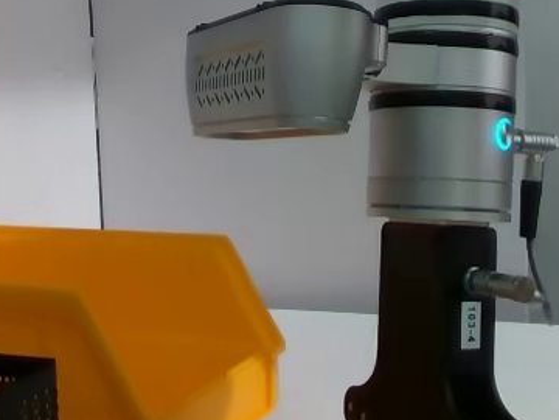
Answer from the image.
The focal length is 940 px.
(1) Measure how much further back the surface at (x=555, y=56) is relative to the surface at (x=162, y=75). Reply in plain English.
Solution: My estimate is 147.3 cm.
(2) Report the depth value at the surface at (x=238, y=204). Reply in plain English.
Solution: 88.0 cm.
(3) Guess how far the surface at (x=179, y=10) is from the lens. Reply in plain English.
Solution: 87.1 cm, roughly.
